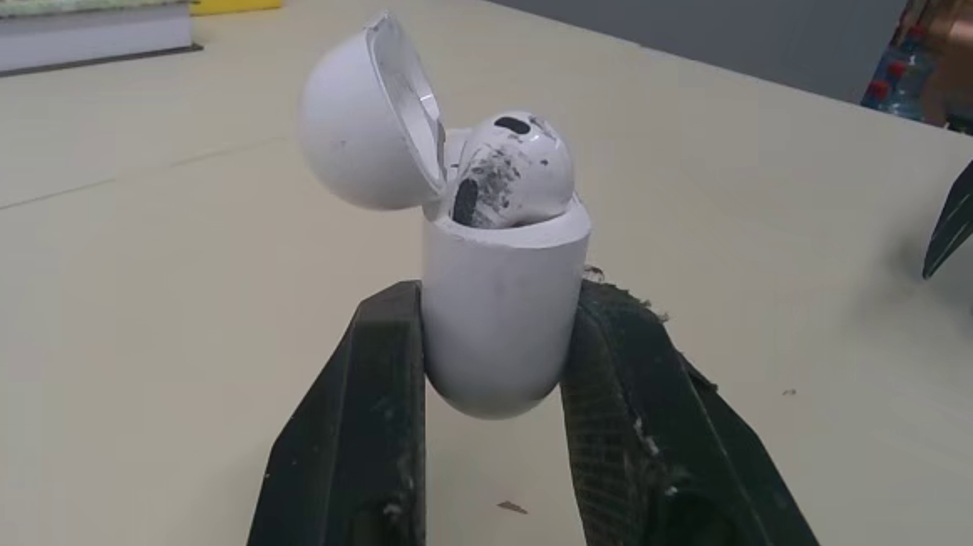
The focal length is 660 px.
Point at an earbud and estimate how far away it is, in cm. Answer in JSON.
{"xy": [516, 168], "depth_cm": 7.3}
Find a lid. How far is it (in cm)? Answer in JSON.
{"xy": [372, 134], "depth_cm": 7.0}
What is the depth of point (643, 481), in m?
0.062
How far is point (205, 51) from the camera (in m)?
0.472
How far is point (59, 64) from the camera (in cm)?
40.8
